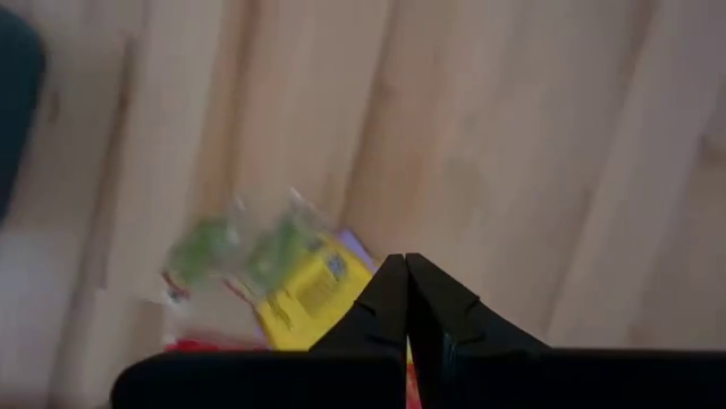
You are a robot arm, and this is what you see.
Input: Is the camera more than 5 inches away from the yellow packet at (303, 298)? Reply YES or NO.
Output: YES
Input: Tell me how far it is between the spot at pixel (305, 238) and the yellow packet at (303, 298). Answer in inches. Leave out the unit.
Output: 1.4
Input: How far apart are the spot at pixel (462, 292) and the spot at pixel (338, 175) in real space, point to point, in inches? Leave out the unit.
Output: 5.7
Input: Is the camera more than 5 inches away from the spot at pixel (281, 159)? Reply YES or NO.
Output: YES
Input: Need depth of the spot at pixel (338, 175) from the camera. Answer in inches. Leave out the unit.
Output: 8.4
